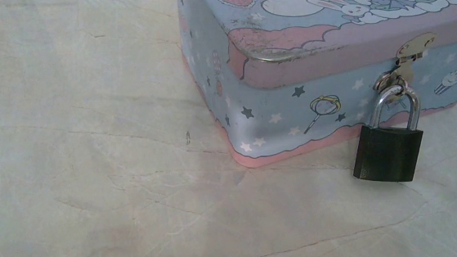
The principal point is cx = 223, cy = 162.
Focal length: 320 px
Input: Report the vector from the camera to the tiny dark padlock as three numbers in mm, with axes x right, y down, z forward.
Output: [86, -6, 165]
